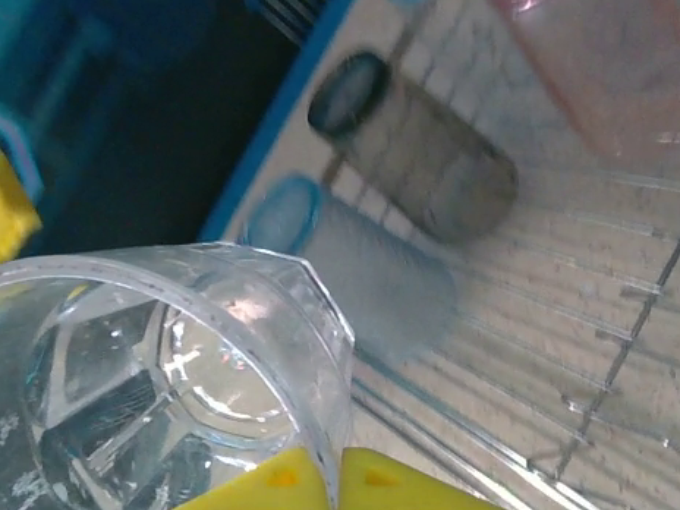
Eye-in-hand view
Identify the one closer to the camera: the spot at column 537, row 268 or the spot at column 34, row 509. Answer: The spot at column 34, row 509
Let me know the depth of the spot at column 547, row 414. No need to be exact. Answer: 0.35 m
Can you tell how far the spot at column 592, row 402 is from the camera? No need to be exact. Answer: 0.34 m
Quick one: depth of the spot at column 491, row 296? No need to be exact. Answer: 0.41 m
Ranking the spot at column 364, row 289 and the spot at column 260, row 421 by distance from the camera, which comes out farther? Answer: The spot at column 364, row 289
